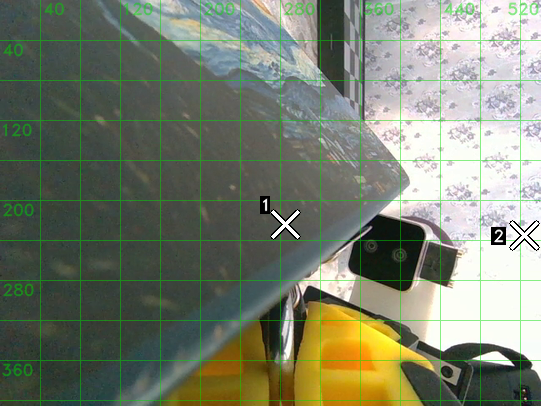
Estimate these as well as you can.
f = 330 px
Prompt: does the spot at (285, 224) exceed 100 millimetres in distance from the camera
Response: nope

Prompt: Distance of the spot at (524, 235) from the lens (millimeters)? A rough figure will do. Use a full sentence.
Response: The spot at (524, 235) appears at a camera distance of 631 millimetres.

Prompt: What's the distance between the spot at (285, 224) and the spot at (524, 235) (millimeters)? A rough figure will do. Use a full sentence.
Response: The estimated distance from the spot at (524, 235) to the spot at (285, 224) is 744 millimetres.

